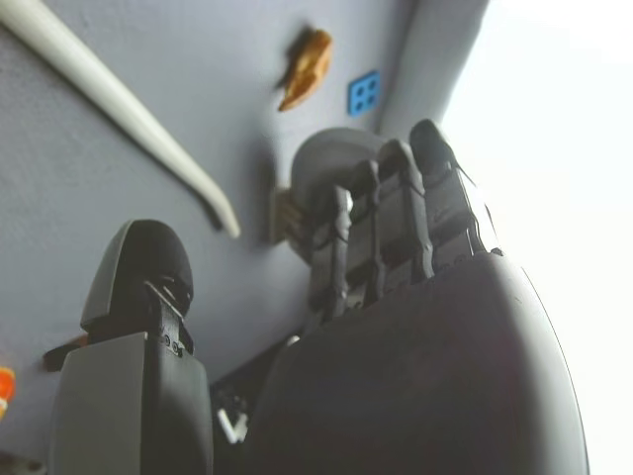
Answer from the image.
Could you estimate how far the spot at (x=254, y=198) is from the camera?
Approx. 40.2 cm.
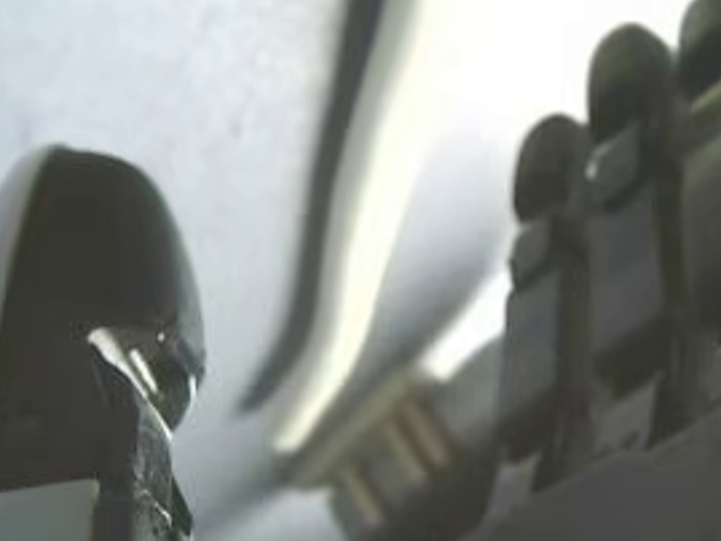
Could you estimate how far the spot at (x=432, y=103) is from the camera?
Approx. 28.7 cm.
